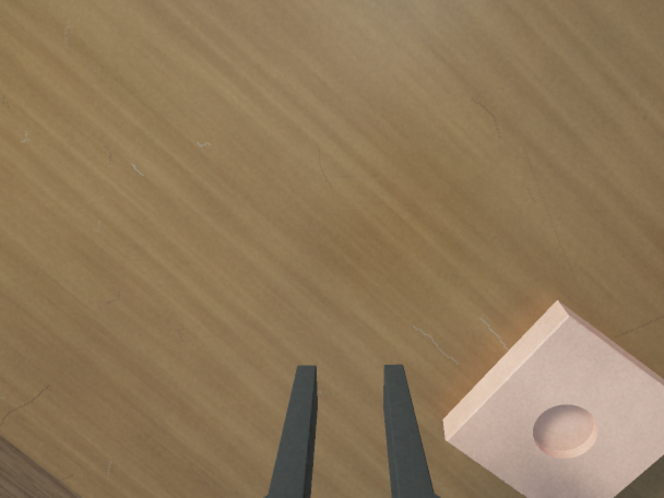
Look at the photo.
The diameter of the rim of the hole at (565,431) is 2 cm.
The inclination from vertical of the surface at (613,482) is 90 deg.
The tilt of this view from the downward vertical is 19 deg.
